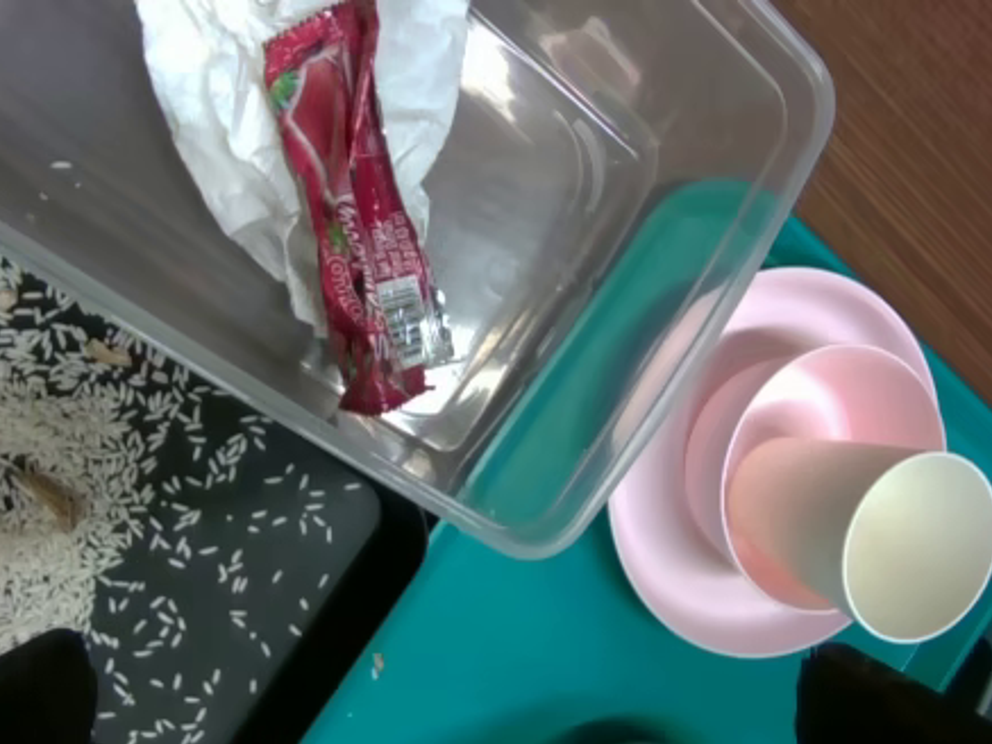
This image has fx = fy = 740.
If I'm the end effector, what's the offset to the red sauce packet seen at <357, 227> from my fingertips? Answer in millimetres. 32 millimeters left, 17 millimeters up, 184 millimeters forward
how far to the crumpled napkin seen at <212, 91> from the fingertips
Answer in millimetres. Around 218 millimeters
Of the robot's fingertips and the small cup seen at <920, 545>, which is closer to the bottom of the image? The robot's fingertips
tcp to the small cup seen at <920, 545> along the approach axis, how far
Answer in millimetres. Around 171 millimeters
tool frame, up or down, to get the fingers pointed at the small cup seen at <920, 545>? Down
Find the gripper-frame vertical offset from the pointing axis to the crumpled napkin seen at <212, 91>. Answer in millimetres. 60 millimeters up
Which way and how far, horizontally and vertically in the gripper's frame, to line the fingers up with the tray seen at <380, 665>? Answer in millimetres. 31 millimeters left, 170 millimeters down
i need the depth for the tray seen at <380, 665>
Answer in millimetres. Around 323 millimeters
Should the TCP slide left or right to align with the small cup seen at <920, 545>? Right
